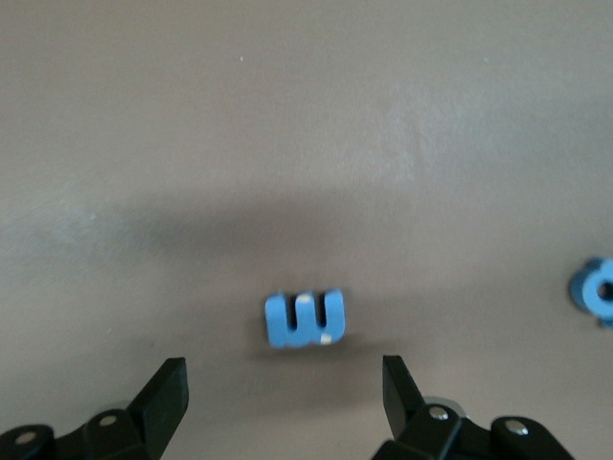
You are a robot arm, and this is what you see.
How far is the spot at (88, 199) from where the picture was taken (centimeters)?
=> 18.1 centimeters
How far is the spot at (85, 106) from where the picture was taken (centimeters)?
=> 17.6 centimeters
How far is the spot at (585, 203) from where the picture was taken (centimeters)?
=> 17.4 centimeters
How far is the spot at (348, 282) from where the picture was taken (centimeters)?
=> 18.2 centimeters
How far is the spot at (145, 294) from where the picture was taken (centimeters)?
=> 18.5 centimeters
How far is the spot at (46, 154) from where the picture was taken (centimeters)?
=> 17.9 centimeters
